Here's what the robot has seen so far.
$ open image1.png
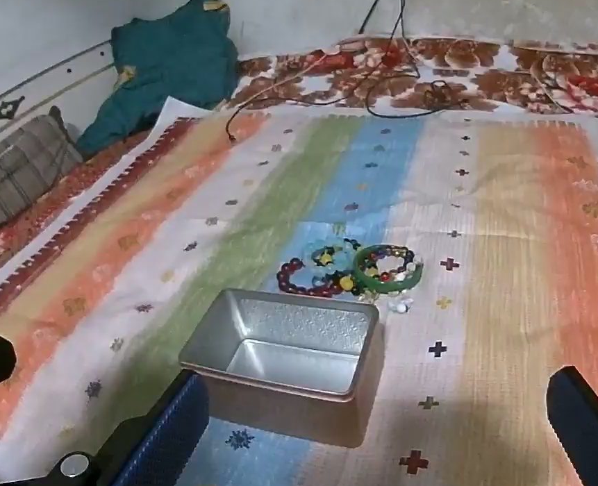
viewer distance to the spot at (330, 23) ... 108.6 centimeters.
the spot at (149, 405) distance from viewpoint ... 35.5 centimeters.
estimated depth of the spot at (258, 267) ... 49.3 centimeters.
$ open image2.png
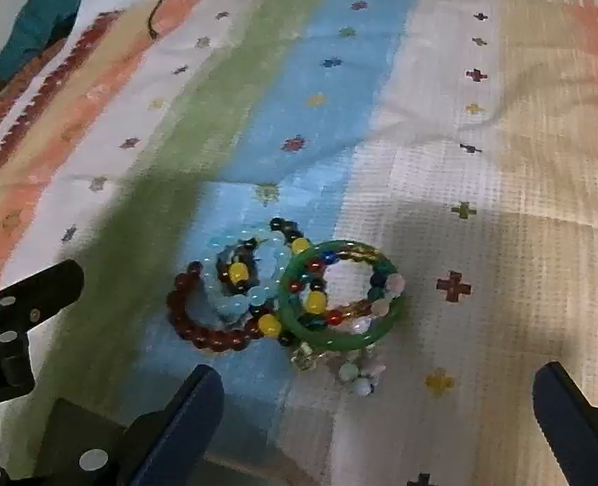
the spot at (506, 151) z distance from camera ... 27.9 centimeters.
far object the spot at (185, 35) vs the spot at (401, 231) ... The spot at (185, 35).
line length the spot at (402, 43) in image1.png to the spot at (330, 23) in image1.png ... 21.5 centimeters.
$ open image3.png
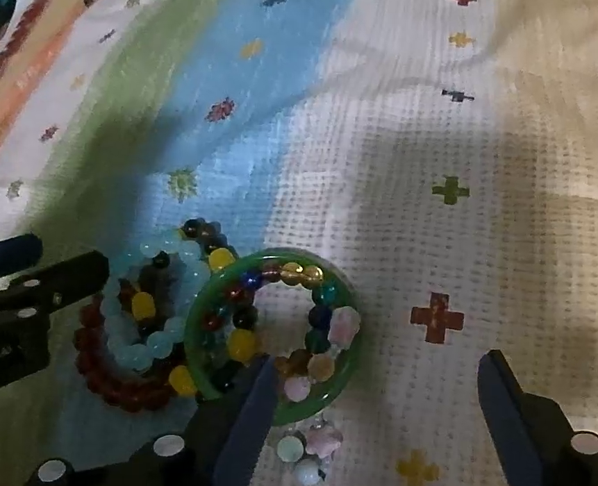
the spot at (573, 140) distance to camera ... 16.5 centimeters.
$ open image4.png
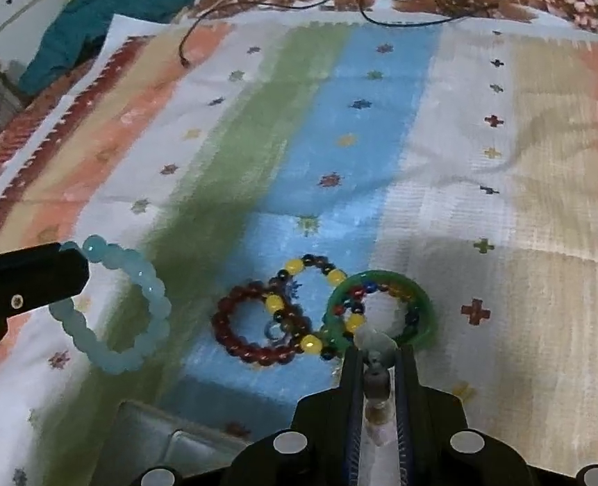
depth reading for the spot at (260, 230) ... 36.1 centimeters.
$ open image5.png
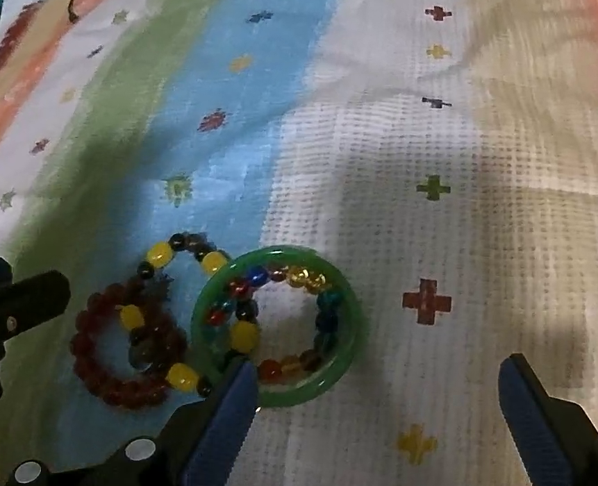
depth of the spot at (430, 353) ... 16.0 centimeters.
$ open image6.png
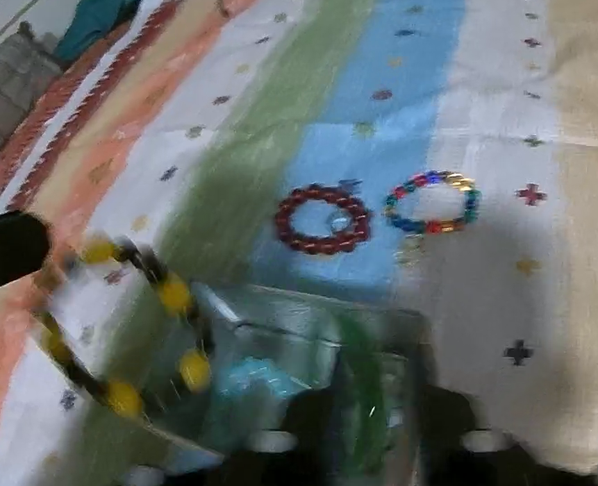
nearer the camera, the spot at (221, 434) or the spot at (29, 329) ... The spot at (221, 434).
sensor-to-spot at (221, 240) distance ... 33.8 centimeters.
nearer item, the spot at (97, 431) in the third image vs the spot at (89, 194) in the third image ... The spot at (97, 431) in the third image.
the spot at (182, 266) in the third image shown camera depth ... 20.9 centimeters.
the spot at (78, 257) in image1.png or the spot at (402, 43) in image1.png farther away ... The spot at (402, 43) in image1.png.
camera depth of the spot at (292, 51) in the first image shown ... 115.7 centimeters.
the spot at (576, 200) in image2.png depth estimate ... 24.2 centimeters.
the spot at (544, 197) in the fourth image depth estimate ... 30.5 centimeters.
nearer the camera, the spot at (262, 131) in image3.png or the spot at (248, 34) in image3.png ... The spot at (262, 131) in image3.png.
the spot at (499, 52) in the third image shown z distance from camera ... 20.3 centimeters.
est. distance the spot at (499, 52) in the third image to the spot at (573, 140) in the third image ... 7.3 centimeters.
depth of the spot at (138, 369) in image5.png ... 19.6 centimeters.
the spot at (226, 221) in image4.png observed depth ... 37.8 centimeters.
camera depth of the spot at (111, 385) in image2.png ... 26.1 centimeters.
